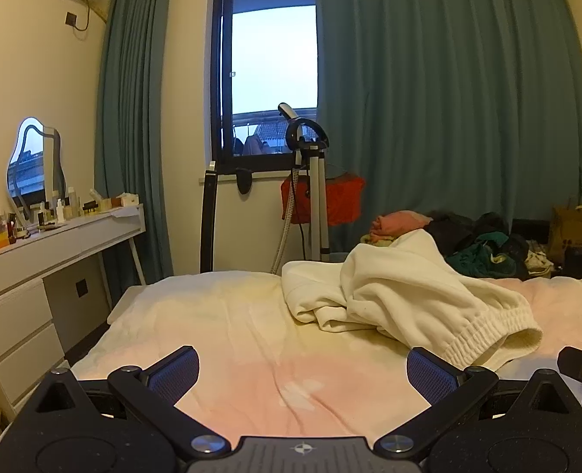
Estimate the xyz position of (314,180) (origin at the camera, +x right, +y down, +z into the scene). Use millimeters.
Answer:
(89, -218, 1248)

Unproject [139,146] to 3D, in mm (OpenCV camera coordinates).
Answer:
(-927, -570, 1807)

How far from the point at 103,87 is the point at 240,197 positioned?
1.22 metres

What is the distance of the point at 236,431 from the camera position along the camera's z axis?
1.023 feet

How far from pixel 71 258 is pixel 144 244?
0.72 m

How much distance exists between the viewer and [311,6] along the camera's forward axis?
5.438 feet

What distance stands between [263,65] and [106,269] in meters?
1.62

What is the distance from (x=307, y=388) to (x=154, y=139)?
1.83m

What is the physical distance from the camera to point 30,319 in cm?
90.3

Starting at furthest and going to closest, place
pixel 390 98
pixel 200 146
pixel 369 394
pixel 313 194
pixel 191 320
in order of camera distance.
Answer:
pixel 200 146 > pixel 390 98 > pixel 313 194 > pixel 191 320 > pixel 369 394

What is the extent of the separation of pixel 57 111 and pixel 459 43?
2.26 m

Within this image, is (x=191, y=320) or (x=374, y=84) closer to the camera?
(x=191, y=320)

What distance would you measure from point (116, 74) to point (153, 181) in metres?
0.78

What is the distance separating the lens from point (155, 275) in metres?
1.93

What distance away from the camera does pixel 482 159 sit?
1.48 metres

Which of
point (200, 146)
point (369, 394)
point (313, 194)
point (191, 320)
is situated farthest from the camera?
point (200, 146)

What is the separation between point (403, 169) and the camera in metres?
1.65

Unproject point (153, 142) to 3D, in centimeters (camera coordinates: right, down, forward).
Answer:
(-82.9, -58.8, 180.2)

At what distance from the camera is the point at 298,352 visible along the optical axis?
0.48m

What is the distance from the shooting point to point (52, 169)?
56.98 inches

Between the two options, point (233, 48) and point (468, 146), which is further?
point (233, 48)

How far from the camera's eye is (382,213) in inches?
65.56

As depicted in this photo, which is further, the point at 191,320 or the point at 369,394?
the point at 191,320
